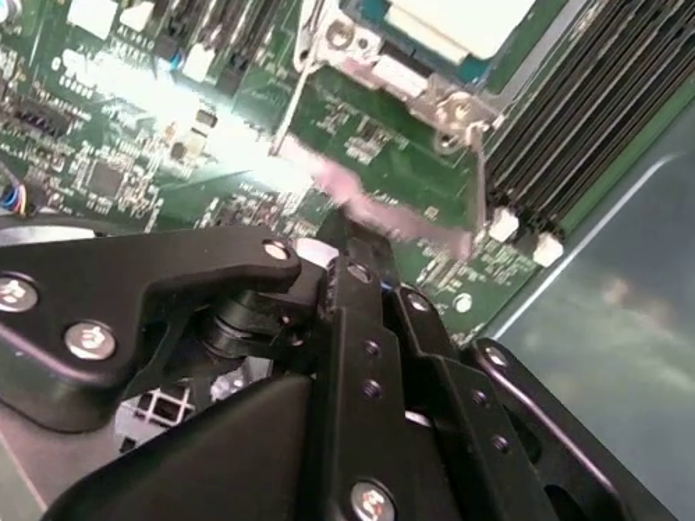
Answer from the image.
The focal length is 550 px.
The surface at (305, 491) and the surface at (566, 440) are 6.2 cm apart.
In this photo, of the surface at (690, 482) and the surface at (665, 194), the one closer to the camera is the surface at (665, 194).
Along the camera's viewing axis, the surface at (566, 440) is 10.8 cm out.
In this image, the depth of the surface at (237, 236) is roughly 11.5 cm.
In this image, the depth of the surface at (305, 491) is roughly 6.8 cm.
distance from the surface at (283, 159) to the surface at (690, 482) is roughly 25.4 cm
Measured from the camera, the surface at (283, 159) is 20.1 cm away.
The surface at (600, 378) has a depth from the camera of 23.3 cm.
